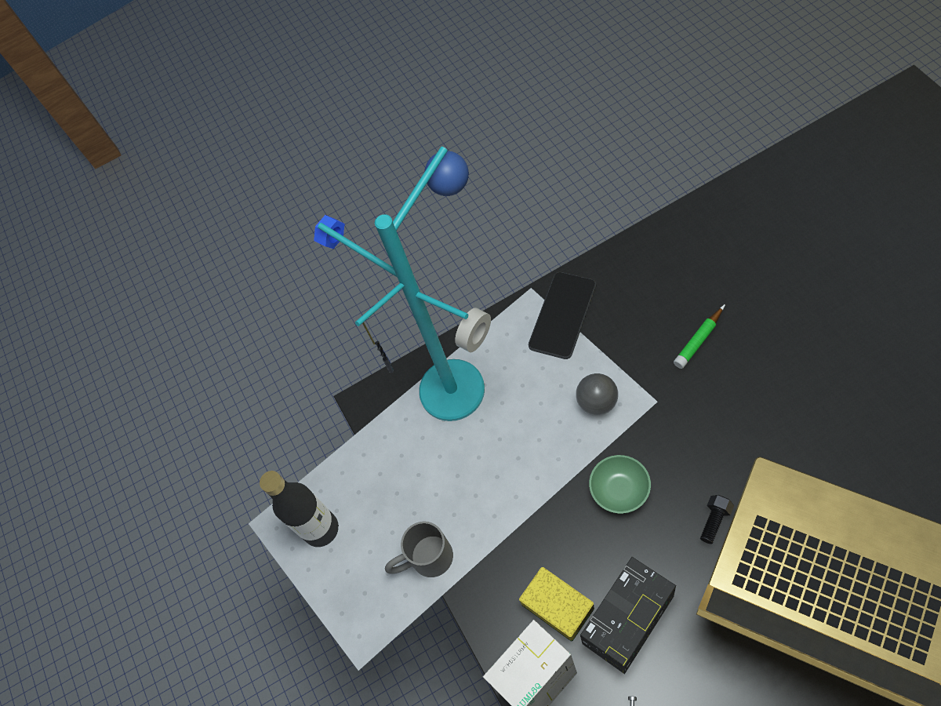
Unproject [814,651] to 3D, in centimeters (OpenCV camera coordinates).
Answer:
(42.1, 36.5, 111.3)

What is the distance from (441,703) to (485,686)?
0.322ft

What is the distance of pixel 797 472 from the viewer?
1.36 m

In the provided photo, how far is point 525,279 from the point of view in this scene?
234.4cm

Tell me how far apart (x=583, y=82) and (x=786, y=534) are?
1664mm

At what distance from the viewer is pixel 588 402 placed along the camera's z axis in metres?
1.41

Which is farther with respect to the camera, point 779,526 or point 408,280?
point 779,526

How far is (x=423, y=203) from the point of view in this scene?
8.214ft

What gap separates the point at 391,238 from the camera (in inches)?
43.32

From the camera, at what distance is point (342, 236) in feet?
4.00

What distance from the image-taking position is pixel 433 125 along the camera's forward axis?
2.63 m

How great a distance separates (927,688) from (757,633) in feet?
0.79

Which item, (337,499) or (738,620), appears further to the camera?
(337,499)

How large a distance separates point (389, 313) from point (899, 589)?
142.9 centimetres

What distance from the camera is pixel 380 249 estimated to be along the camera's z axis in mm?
2457

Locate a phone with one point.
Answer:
[562, 315]

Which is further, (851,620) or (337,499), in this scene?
(337,499)

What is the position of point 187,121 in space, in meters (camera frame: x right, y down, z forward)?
(-0.866, -0.706, 2.780)

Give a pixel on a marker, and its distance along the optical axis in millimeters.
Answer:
(697,340), 1473 millimeters
